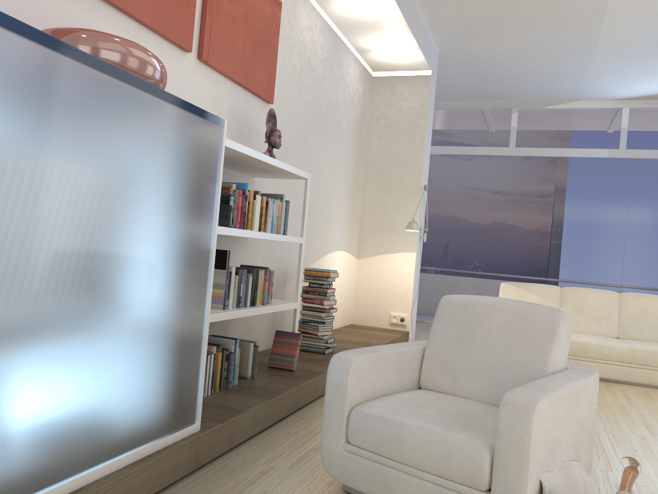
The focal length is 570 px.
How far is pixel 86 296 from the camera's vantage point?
6.04ft

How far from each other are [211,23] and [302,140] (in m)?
1.68

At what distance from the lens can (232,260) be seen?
407cm

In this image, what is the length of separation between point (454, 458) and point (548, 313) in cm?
87

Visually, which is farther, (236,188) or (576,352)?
(576,352)

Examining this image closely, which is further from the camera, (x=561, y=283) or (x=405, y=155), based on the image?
(x=561, y=283)

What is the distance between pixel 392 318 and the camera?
6712 mm

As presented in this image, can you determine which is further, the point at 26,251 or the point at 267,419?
the point at 267,419

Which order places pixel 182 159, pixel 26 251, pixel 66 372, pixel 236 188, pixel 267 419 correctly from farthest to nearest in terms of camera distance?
pixel 236 188, pixel 267 419, pixel 182 159, pixel 66 372, pixel 26 251

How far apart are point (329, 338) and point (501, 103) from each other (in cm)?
576

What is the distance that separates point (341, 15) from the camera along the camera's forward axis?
536cm

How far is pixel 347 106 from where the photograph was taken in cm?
615

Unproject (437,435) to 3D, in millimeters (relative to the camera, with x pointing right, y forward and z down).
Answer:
(408, 2133, 704)

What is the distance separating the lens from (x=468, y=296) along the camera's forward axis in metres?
2.85

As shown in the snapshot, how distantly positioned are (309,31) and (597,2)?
9.13 feet

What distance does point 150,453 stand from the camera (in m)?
2.22

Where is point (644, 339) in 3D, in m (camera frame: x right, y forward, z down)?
(3.22, 5.81, 0.94)

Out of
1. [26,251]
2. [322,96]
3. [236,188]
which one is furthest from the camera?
[322,96]

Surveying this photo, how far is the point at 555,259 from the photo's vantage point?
8573mm

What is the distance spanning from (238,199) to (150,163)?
48.2 inches

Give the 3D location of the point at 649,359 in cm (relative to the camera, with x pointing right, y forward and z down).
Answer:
(299, 530, 104)

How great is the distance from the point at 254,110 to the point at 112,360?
2637 millimetres

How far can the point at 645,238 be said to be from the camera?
26.8ft
